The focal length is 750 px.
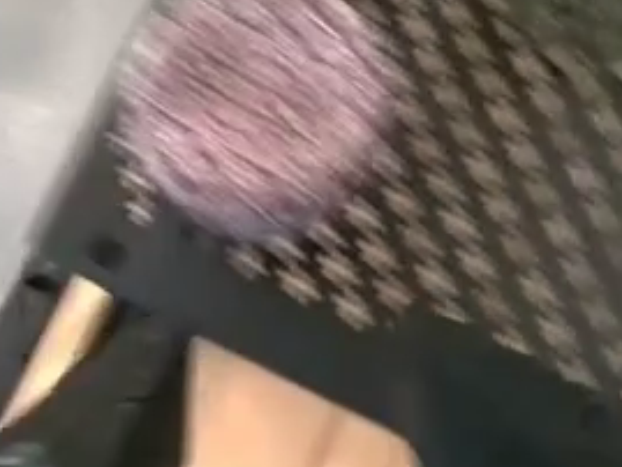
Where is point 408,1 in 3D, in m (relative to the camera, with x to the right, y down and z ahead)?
(0.020, -0.048, 0.157)

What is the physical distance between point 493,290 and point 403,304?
0.66 inches

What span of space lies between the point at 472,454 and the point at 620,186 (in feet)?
0.265

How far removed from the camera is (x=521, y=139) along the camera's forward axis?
149mm

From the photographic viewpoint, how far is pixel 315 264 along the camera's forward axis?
148mm

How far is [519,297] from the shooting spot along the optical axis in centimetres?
14.4

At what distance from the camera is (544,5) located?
0.153m

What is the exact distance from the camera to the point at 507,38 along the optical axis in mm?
153

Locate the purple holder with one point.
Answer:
[255,100]

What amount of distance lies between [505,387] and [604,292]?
0.227ft

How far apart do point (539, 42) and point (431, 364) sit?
0.278 ft

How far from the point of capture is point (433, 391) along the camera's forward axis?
0.093m

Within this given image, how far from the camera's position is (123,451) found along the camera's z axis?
0.066m

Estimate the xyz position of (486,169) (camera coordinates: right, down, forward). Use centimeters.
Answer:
(3.3, -1.2, 14.9)

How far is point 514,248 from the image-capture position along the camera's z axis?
5.74 inches
